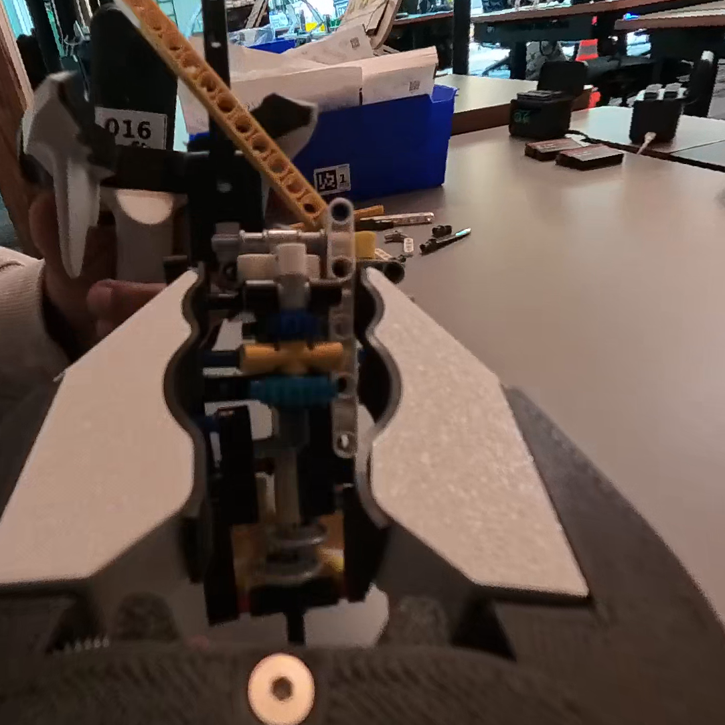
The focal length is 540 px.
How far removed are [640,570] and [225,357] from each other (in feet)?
0.323

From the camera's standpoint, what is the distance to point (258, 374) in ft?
0.448

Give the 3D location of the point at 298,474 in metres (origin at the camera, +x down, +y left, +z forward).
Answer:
(0.028, 0.019, 0.142)

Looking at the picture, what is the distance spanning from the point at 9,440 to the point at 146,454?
22mm

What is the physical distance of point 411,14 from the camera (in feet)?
14.977

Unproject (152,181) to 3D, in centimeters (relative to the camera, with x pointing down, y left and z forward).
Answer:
(-8.4, 9.9, 22.9)

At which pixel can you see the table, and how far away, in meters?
(616, 371), 0.316 meters

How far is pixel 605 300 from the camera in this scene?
0.384 m

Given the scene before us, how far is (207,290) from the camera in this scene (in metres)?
0.126

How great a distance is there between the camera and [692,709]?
61 mm

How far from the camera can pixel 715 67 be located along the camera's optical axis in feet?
7.522

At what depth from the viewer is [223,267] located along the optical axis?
143 millimetres

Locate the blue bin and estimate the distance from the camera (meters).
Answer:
(393,142), 0.573 meters

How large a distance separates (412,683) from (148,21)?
16.8 centimetres

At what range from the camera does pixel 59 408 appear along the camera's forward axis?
81mm
